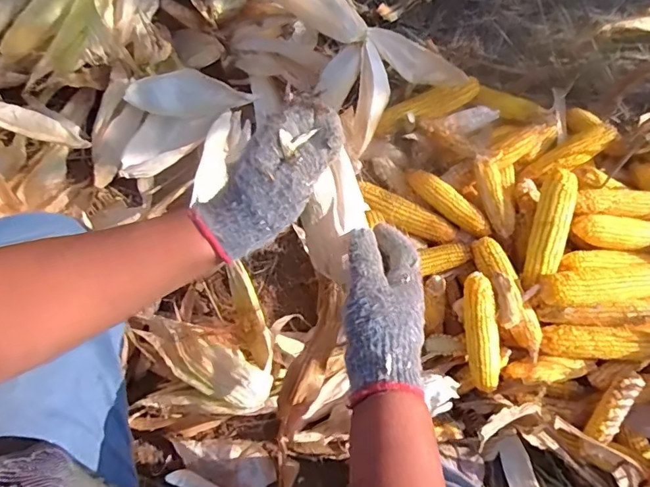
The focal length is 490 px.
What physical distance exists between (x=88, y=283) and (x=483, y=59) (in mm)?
922

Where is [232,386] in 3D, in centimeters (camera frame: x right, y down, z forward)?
(-14.0, 21.5, 73.6)

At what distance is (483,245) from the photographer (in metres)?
0.81

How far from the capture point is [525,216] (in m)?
0.85

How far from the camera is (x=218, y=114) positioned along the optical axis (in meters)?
0.85

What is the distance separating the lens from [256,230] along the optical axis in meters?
0.39

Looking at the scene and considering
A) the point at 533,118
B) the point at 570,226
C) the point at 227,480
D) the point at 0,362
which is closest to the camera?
the point at 0,362

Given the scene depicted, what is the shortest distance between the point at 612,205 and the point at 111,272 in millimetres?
787

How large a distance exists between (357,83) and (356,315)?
1.697 ft

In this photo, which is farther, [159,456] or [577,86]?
[577,86]

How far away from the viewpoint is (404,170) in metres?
0.91

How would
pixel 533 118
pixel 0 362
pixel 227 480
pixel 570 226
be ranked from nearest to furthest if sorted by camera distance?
pixel 0 362
pixel 227 480
pixel 570 226
pixel 533 118

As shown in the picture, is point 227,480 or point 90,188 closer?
point 227,480

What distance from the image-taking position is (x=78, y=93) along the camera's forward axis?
0.89m

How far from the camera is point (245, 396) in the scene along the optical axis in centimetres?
73.8

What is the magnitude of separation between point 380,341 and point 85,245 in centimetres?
23.8

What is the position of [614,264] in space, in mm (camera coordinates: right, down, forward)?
(473, 34, 799)

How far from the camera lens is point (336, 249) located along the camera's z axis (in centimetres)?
46.1

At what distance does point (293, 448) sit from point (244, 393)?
5.10 inches

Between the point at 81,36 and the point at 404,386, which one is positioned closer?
the point at 404,386

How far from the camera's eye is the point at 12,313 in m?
0.35

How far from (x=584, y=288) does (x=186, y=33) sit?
82.6 centimetres

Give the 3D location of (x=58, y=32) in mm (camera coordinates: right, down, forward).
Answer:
(-442, -351, 813)
